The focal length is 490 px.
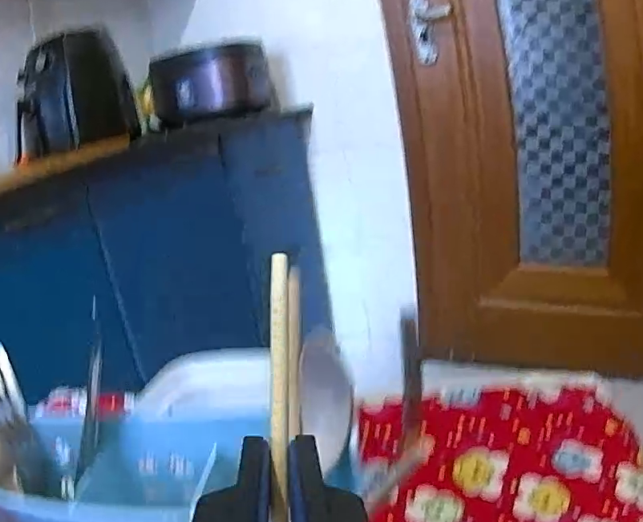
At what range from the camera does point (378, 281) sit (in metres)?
1.497

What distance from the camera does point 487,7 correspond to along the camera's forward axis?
1054mm

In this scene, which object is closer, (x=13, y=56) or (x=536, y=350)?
(x=13, y=56)

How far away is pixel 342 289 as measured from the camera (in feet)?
5.119

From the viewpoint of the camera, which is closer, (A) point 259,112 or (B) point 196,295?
(B) point 196,295

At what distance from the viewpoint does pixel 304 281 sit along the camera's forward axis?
1.432 m

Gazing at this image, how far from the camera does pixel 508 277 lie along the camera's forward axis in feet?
4.202

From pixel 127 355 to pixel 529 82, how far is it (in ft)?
3.599

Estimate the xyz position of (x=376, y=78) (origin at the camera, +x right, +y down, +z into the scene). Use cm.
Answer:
(15.4, -49.6, 127.0)

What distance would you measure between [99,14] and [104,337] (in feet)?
3.569

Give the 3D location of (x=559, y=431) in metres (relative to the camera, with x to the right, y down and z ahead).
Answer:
(0.185, 0.123, 0.329)

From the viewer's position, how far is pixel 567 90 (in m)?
1.056

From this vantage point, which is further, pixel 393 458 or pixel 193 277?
pixel 193 277

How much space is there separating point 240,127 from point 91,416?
0.987 metres

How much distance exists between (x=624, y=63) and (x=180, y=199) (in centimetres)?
107.9

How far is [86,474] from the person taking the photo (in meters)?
0.201

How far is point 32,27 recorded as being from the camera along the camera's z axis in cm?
108.6
